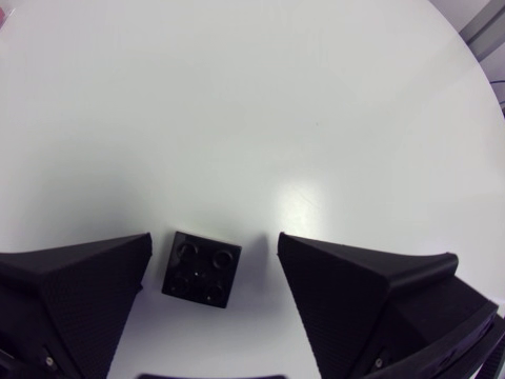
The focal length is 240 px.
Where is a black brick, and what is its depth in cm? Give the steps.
Pixel: (201, 272)
Endpoints: (167, 261), (234, 278)
Size in pixels = sqrt((234 - 167)^2 + (278 - 261)^2) = 69 px
Real size ≈ 3.2 cm
Distance = focal length * real size / size in pixels = 240 * 3.2 / 69 = 11.1 cm
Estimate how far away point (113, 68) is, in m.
0.145
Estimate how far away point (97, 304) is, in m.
0.064
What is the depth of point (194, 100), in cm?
14.0
